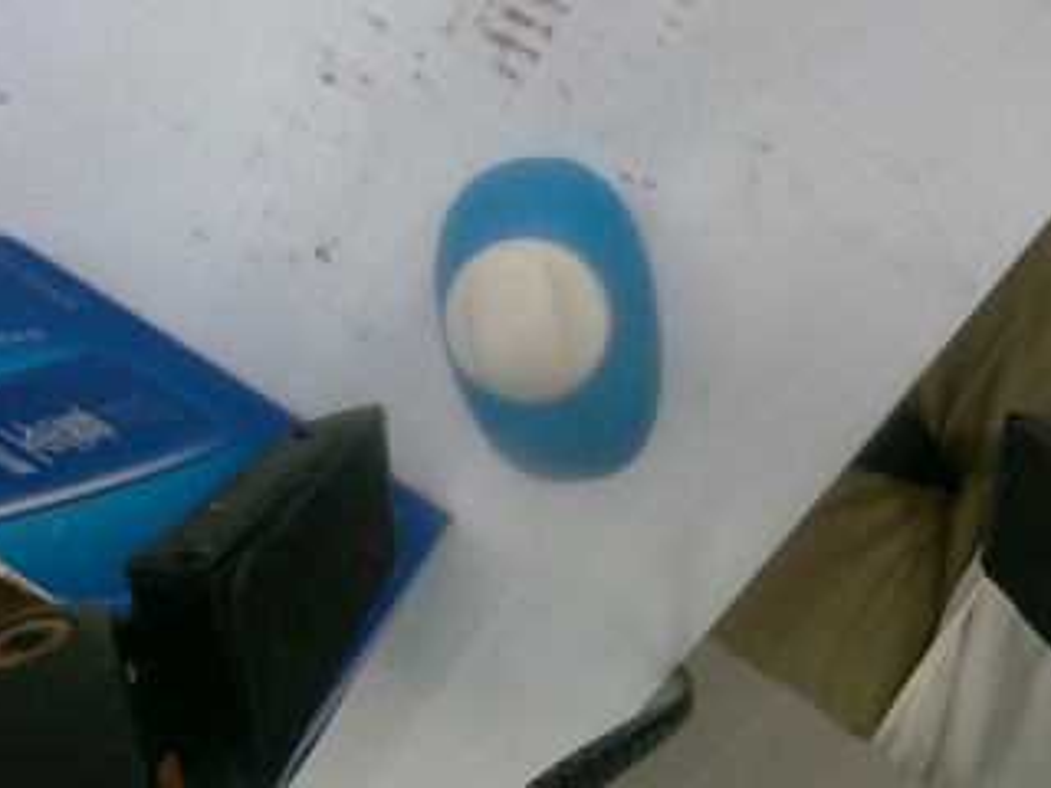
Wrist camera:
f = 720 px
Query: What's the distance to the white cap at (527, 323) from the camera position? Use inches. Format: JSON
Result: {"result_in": 5.1}
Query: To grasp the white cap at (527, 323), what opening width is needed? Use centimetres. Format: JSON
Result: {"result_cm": 3.1}
